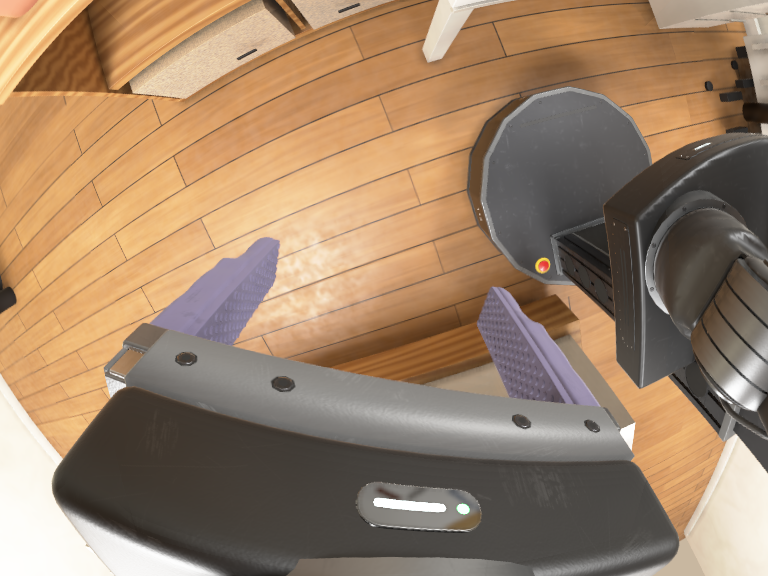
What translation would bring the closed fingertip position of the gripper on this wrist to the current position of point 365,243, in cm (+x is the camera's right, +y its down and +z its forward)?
(-6.3, -15.0, 105.4)

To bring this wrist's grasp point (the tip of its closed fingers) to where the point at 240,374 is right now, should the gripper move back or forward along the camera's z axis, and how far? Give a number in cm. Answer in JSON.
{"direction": "back", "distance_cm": 12.0}

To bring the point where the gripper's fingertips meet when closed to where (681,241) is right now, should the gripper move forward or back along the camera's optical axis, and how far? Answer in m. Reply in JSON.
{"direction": "forward", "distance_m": 0.098}

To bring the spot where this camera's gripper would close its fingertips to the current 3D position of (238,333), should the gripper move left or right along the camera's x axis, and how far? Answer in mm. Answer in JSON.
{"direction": "left", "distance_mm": 55}

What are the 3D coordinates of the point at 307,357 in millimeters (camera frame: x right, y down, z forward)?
(-309, 281, 1430)

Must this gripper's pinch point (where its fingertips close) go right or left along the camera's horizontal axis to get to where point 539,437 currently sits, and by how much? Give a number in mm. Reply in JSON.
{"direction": "right", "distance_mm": 33}

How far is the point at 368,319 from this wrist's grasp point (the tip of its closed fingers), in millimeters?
1176

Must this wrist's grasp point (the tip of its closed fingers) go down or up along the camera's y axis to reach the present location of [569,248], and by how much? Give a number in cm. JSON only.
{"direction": "up", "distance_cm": 10.1}

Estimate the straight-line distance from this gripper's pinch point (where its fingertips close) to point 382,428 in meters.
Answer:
0.127

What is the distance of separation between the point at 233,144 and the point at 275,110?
7.41 inches

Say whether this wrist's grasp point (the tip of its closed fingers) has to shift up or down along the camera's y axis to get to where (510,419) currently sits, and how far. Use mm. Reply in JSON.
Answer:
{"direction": "down", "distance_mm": 30}

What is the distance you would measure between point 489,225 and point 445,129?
1.225 ft

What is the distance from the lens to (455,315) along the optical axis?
52.78 inches

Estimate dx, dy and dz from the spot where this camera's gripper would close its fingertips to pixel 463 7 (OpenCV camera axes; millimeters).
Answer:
(111, -386, 205)

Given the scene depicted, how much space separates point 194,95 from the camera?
40.63 inches

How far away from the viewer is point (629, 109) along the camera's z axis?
1.005m

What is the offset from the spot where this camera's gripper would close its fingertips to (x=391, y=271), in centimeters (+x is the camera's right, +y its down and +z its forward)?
(2.7, -5.6, 109.2)

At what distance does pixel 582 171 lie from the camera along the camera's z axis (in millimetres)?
879

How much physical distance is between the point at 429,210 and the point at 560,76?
2.193 ft

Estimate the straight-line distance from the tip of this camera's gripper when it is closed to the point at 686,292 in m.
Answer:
0.314
